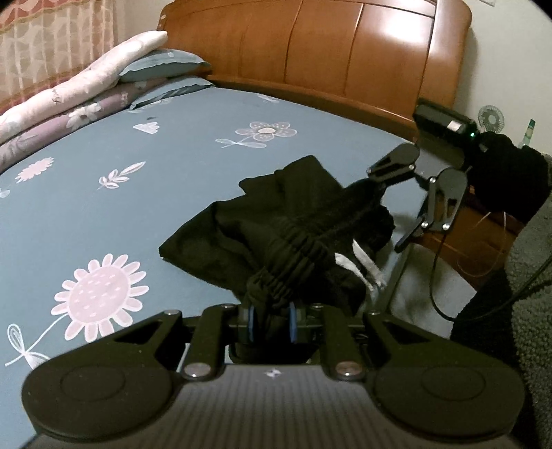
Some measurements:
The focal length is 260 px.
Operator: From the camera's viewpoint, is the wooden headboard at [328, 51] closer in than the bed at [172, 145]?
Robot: Nope
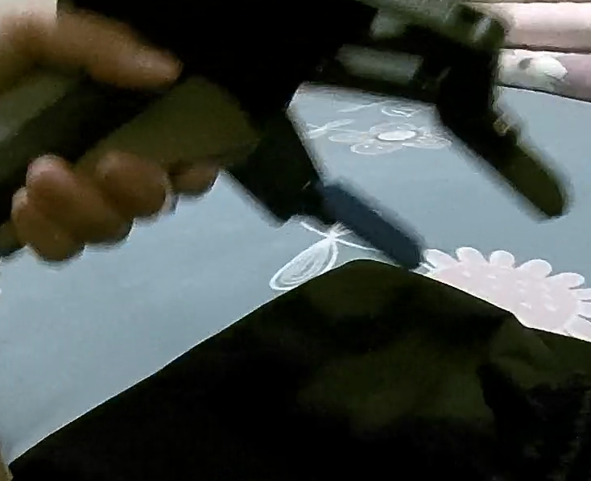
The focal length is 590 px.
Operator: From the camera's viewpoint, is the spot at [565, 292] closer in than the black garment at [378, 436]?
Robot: Nope
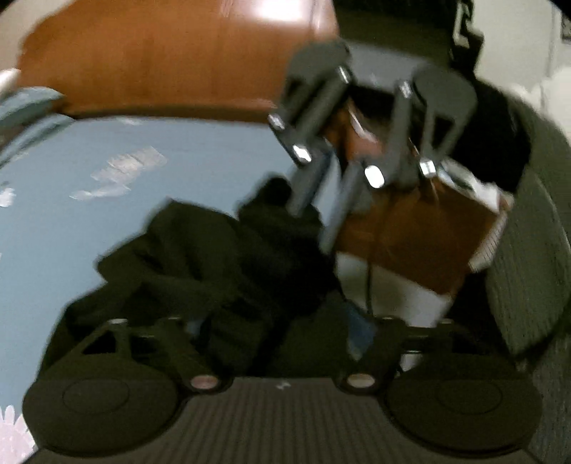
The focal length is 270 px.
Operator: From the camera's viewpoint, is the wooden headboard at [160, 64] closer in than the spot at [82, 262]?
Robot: Nope
